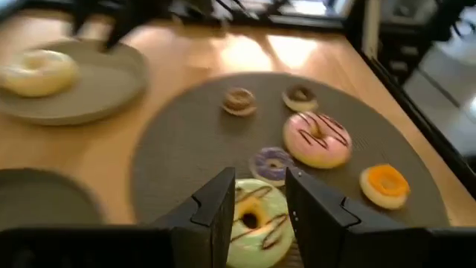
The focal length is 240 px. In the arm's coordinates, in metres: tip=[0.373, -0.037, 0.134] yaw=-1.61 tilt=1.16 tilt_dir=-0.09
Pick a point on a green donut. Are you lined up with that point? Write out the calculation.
Green donut: at (253, 222)
Spot straight below the gripper: below the image
Error right in the image ≈ 0.014 m
Error up in the image ≈ 0.035 m
Image right, in the arm's axes = (cos(yaw), sin(yaw)) = (cos(-1.61), sin(-1.61)) = (-0.039, -0.999)
Image up, in the arm's axes = (-sin(yaw), cos(yaw)) = (0.999, -0.039)
Move = error right × image right + error up × image up = 0.014 × (-0.039, -0.999) + 0.035 × (0.999, -0.039) = (0.034, -0.015) m
Target = tip + move = (0.373, -0.037) + (0.034, -0.015) = (0.407, -0.052) m
Distance to move = √(0.034² + (-0.015)²) = 0.037 m
Lined up (within 0.02 m)? 0.037 ≥ 0.02, so no
